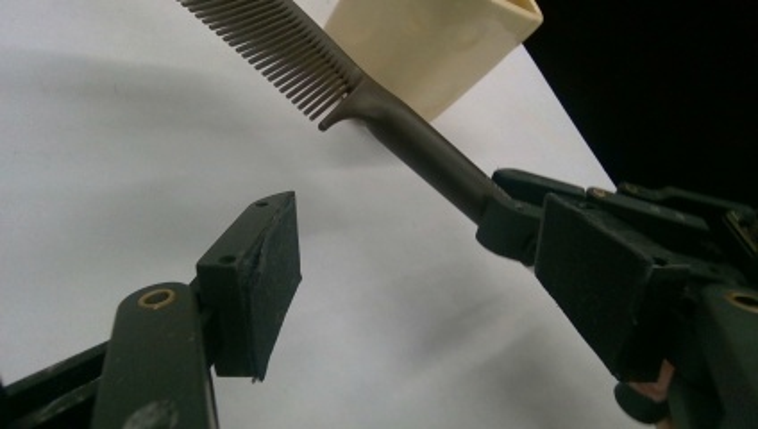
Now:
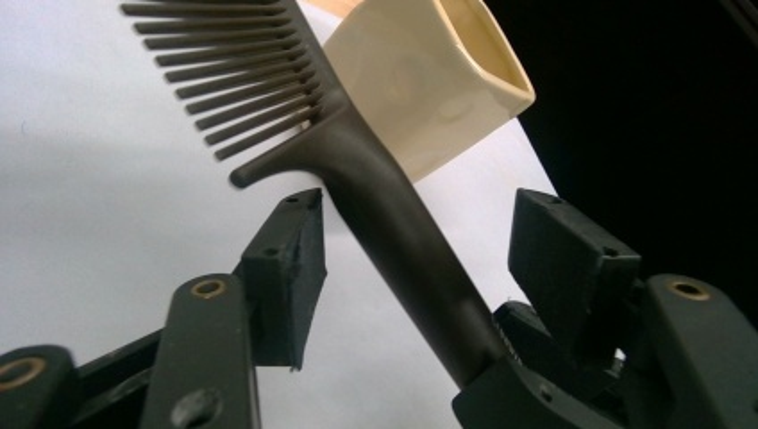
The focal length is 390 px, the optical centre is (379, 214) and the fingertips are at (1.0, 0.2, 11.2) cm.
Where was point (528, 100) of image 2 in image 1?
[536, 21]
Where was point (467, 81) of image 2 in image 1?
[479, 6]
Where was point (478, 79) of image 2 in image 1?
[488, 3]
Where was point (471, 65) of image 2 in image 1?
out of view
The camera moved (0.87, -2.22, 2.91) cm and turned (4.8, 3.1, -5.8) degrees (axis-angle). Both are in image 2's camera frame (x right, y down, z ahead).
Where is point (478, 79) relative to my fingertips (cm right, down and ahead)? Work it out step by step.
In image 1: (488, 3)
Lens distortion: small
Corrected for the turn = (488, 3) rotated by (-4.8, -3.1, 5.8) degrees = (480, 56)
Disparity in y = 56 - 79 = -23 px
Pixels from centre = 56 - 214 = -158 px
Depth = (focal length · move down - pixels from centre · move ahead) / disparity = (390 · (-2.22) - (-158) · 2.91) / (-23) = (-865.8 - (-459.78)) / (-23) = -406.02 / (-23) = 17.7 cm
Right of the camera = (x - centre x) · depth / focal length = (478 - 379) · 17.7 / 390 = 4.5 cm
Down from the camera = (y - centre y) · depth / focal length = (79 - 214) · 17.7 / 390 = -6.1 cm
Offset = (right, down, depth) - fingertips = (4.5, -6.1, 17.7) - (1.0, 0.2, 11.2) = (3.5, -6.3, 6.5) cm
If I closed now, would that point be between the fingertips? no
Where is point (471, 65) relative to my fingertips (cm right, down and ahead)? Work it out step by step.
In image 1: out of view, so can't triangulate
Depth ≈ 16.4 cm
Right of the camera = (x - centre x) · depth / focal length = (471 - 379) · 16.4 / 390 = 3.9 cm
Down from the camera = (y - centre y) · depth / focal length = (65 - 214) · 16.4 / 390 = -6.3 cm
Offset = (right, down, depth) - fingertips = (3.9, -6.3, 16.4) - (1.0, 0.2, 11.2) = (2.9, -6.5, 5.2) cm
If I closed now, would that point be between the fingertips? no
